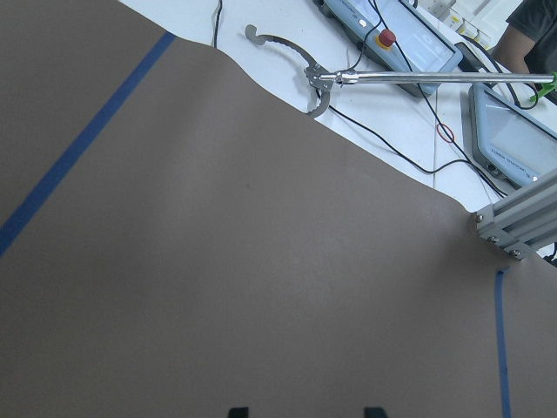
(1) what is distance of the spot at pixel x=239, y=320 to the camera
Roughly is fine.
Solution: Estimated at 274 mm.
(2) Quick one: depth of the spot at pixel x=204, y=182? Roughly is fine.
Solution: The depth is 314 mm.
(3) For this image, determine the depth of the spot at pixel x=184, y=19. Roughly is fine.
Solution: Looks like 553 mm.
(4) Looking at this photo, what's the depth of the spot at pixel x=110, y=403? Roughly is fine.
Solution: The depth is 219 mm.
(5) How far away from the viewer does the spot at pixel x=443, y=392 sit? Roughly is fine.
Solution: Roughly 322 mm from the viewpoint.
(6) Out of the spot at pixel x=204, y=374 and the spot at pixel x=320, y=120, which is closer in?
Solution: Pretty sure it's the spot at pixel x=204, y=374.
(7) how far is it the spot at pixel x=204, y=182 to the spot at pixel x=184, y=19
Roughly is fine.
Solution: approx 347 mm
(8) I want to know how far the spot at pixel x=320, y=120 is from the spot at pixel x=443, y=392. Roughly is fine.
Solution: approx 388 mm
